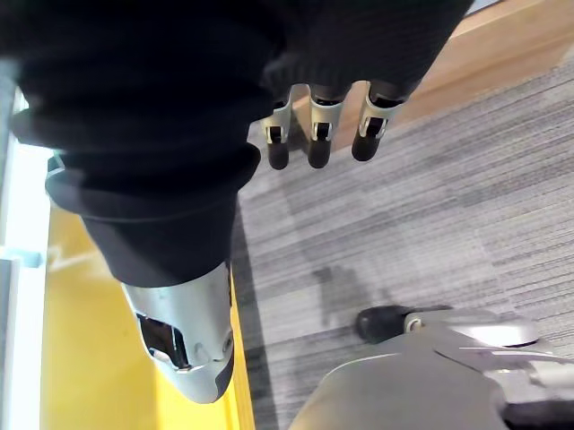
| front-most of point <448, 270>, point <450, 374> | point <450, 374> |
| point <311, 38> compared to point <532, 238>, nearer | point <311, 38> |
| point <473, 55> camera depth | 19.2 in |
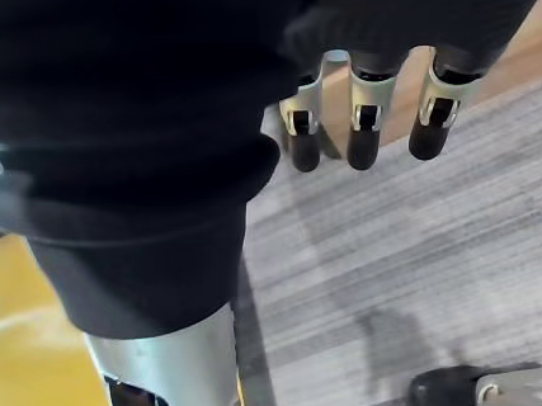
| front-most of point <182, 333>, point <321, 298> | point <182, 333> |
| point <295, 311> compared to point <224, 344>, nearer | point <224, 344> |
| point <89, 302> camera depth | 3.7 in |
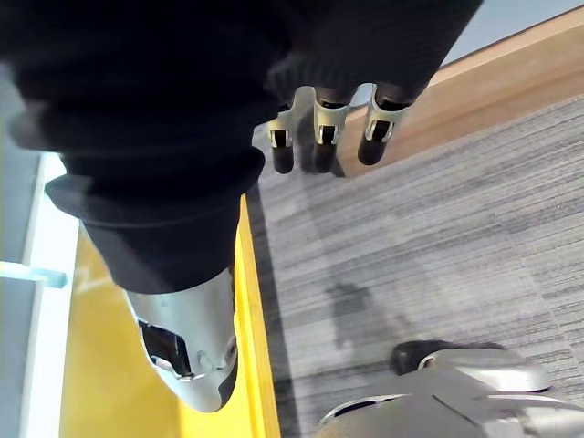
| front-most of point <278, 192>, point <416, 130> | point <416, 130> |
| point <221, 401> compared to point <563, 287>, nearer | point <221, 401> |
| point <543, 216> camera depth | 20.0 in |
